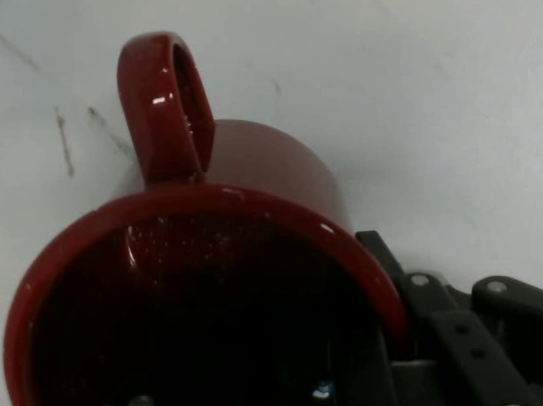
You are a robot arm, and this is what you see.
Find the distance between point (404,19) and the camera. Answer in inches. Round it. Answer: Roughly 9 in from the viewpoint.
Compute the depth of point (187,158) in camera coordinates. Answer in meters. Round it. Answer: Maybe 0.14 m.
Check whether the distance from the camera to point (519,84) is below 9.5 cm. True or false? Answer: False
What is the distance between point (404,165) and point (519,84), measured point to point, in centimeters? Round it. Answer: Somewhere around 5 cm.
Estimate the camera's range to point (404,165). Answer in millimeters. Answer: Depth: 222 mm.
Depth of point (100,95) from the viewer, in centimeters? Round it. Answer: About 24 cm from the camera.
